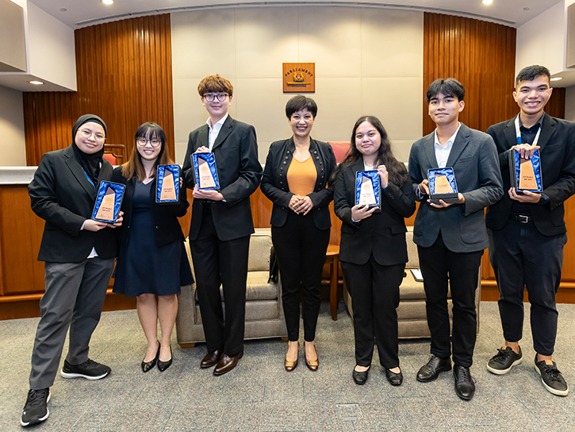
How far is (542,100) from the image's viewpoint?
75.3 inches

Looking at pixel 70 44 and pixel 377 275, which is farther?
pixel 70 44

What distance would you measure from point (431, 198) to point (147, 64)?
21.2 ft

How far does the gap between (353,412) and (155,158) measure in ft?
5.85

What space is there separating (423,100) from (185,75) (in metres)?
4.37

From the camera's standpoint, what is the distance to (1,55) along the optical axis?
5.55 metres

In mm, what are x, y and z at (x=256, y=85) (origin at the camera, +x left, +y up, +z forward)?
(554, 2356, 6625)

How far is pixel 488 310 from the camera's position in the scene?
3274 millimetres

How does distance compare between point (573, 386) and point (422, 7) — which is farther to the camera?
point (422, 7)

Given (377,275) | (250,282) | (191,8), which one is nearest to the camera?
(377,275)

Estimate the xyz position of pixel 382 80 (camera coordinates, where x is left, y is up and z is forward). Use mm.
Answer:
(-1729, 2453, 6600)

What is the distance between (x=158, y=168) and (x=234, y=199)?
456mm

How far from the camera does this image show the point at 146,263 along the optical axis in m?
2.23

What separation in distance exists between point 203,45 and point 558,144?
20.0 ft

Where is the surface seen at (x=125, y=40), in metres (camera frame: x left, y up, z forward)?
(2.94, 3.20, 6.73)

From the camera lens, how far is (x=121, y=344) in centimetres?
274

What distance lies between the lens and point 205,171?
6.70 ft

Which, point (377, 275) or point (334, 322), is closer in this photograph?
point (377, 275)

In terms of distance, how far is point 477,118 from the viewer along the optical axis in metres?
6.88

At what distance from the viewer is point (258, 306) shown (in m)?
2.66

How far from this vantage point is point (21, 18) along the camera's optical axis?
5.87 m

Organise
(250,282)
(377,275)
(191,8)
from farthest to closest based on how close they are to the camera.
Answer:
1. (191,8)
2. (250,282)
3. (377,275)

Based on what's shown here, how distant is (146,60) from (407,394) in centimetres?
687
